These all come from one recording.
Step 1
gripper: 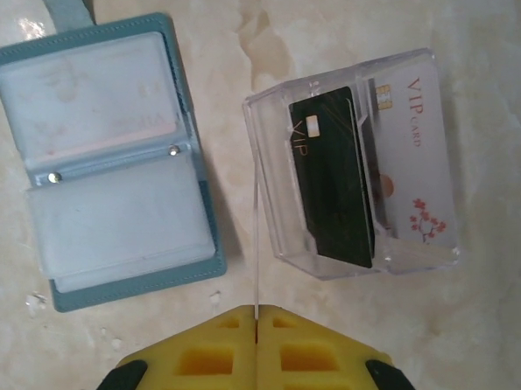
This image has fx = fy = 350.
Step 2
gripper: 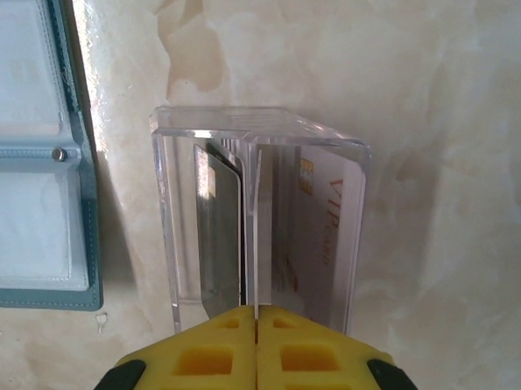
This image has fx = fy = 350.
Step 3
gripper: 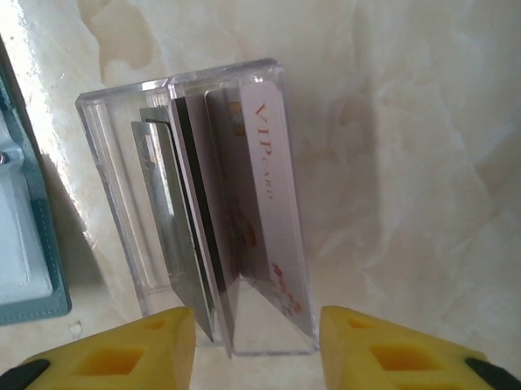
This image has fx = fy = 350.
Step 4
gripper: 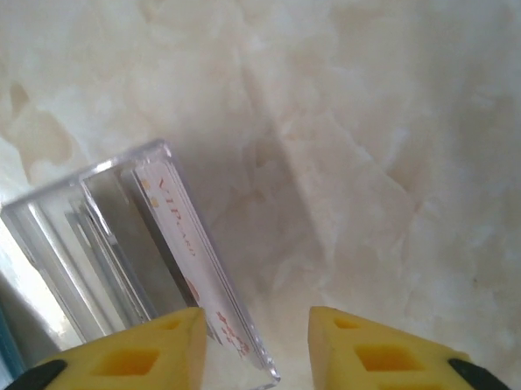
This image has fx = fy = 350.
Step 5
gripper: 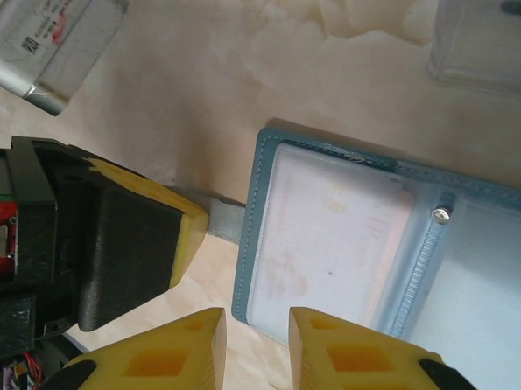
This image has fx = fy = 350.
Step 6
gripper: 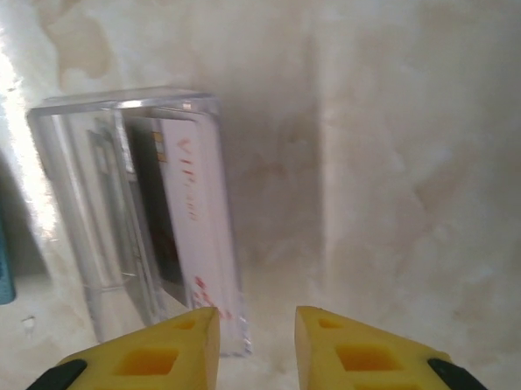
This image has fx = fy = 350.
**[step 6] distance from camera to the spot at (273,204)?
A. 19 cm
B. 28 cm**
A.

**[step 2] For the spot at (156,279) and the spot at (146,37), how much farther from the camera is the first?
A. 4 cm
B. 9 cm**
A.

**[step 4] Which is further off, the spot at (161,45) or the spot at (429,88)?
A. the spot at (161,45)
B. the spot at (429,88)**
B.

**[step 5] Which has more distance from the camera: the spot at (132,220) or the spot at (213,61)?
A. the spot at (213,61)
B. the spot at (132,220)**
A.

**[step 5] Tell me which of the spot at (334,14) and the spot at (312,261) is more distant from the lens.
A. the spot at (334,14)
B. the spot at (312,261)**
B.

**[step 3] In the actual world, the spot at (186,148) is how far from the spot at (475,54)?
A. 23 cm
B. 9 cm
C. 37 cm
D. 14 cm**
D.

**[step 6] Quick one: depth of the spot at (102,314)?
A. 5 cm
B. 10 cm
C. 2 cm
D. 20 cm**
D.

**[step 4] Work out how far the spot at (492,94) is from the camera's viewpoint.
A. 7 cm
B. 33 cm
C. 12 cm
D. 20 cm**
D.

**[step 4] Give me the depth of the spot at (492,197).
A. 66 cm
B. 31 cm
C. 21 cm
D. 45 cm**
C.

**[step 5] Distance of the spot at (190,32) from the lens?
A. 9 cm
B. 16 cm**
B.

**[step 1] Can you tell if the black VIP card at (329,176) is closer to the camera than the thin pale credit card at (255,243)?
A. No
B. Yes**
B.

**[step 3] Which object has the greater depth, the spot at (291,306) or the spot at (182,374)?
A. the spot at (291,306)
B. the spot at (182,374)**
A.

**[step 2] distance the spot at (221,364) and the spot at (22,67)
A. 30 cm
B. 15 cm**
B.

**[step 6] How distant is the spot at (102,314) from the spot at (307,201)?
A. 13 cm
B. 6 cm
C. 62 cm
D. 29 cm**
A.

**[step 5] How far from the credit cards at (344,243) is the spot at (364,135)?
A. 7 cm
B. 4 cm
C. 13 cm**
B.

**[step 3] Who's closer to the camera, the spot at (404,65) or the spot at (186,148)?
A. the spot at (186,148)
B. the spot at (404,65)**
A.

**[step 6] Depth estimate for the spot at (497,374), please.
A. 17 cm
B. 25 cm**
B.

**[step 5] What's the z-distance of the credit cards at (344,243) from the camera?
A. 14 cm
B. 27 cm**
A.

